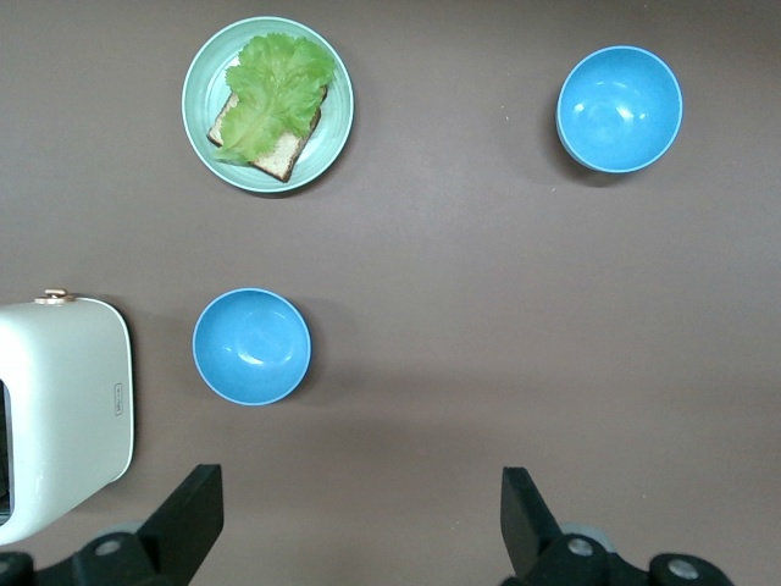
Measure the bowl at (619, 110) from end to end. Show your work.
Real size ≈ 13.6 cm
Edges: (619, 45), (619, 172)
Size in the image = 172 − 45 = 127 px
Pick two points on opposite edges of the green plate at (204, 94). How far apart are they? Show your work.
Real size ≈ 20.0 cm
Edges: (182, 104), (353, 104)
Size in the image = 353 − 182 = 171 px
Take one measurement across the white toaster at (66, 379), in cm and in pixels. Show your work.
Real size ≈ 24.4 cm
Edges: (66, 292), (66, 512)
Size in the image = 512 − 292 = 220 px
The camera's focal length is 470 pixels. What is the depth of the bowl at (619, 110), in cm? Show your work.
Distance = focal length × real size ÷ size in the image = 470 × 13.6 ÷ 127 = 50.3 cm
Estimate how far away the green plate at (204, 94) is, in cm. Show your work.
Distance = focal length × real size ÷ size in the image = 470 × 20.0 ÷ 171 = 55.0 cm
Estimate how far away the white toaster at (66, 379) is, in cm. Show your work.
Distance = focal length × real size ÷ size in the image = 470 × 24.4 ÷ 220 = 52.1 cm
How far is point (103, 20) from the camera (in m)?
0.565
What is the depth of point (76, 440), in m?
0.489
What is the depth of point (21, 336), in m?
0.438
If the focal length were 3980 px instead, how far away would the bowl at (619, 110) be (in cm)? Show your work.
Distance = focal length × real size ÷ size in the image = 3980 × 13.6 ÷ 127 = 426.2 cm
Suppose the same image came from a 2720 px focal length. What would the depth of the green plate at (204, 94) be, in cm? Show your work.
Distance = focal length × real size ÷ size in the image = 2720 × 20.0 ÷ 171 = 318.1 cm
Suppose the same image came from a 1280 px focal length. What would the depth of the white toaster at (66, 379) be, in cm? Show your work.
Distance = focal length × real size ÷ size in the image = 1280 × 24.4 ÷ 220 = 142.0 cm
